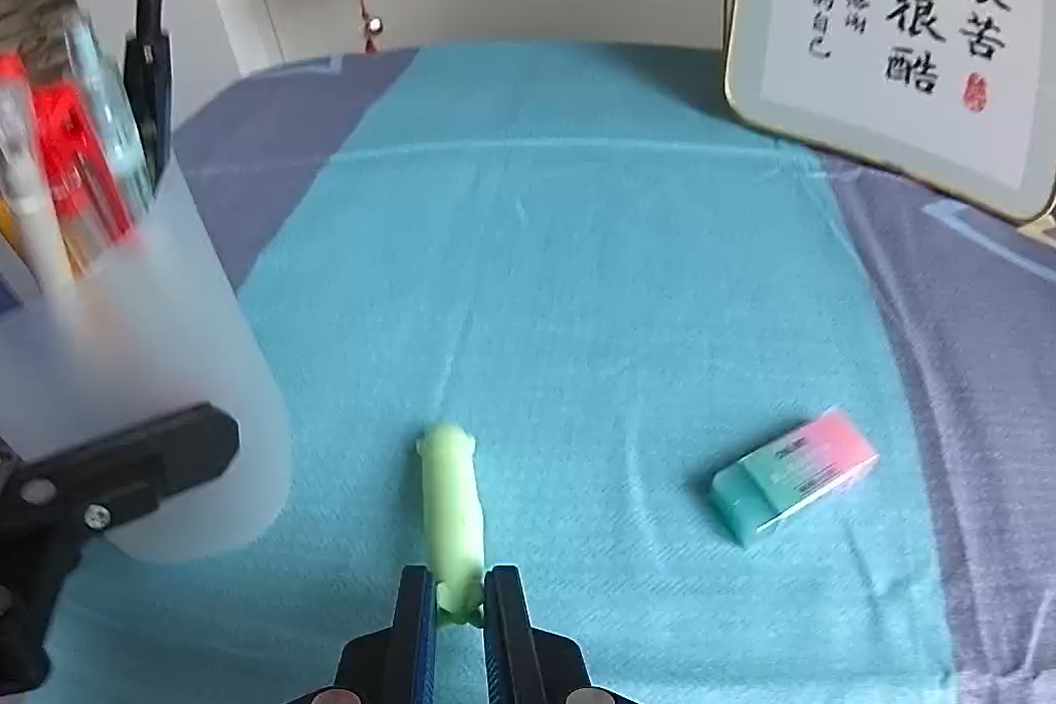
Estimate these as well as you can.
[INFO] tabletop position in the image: column 613, row 260
